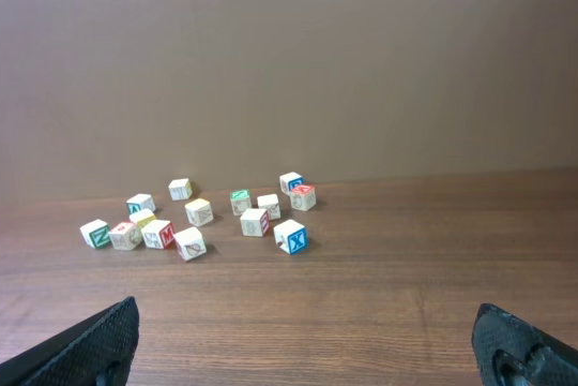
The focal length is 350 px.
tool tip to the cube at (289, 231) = 0.354 m
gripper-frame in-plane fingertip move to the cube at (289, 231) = Left by 0.024 m, then down by 0.160 m
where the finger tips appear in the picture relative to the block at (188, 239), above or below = Below
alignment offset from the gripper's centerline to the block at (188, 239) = Left by 0.156 m, then down by 0.175 m
